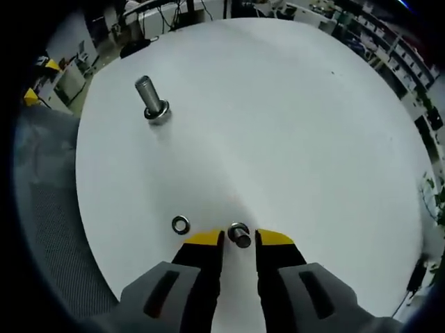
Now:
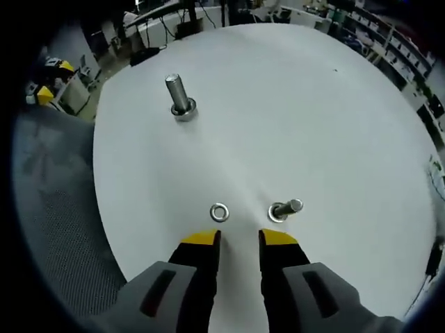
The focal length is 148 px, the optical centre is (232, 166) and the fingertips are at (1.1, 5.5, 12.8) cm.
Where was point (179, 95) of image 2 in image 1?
[151, 98]
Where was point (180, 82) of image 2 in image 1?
[151, 86]
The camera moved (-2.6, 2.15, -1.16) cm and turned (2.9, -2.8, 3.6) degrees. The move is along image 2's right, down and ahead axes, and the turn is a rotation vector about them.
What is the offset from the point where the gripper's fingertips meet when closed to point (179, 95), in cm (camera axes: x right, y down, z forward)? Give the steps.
Match in image 1: (151, 98)
Lens distortion: too large to triangulate
Estimated depth ≈ 15.4 cm
Right of the camera ≈ -6.4 cm
Down from the camera ≈ -8.5 cm
From the fingertips = (right, down, depth) − fingertips = (-6.4, -8.5, 15.4) − (1.1, 5.5, 12.8) = (-7.5, -14.0, 2.6) cm
Between the fingers? no
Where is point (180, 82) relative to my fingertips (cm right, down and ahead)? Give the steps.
Match in image 1: (151, 86)
Lens distortion: too large to triangulate
Estimated depth ≈ 14.1 cm
Right of the camera ≈ -6.0 cm
Down from the camera ≈ -9.5 cm
From the fingertips = (right, down, depth) − fingertips = (-6.0, -9.5, 14.1) − (1.1, 5.5, 12.8) = (-7.1, -15.0, 1.3) cm
Between the fingers? no
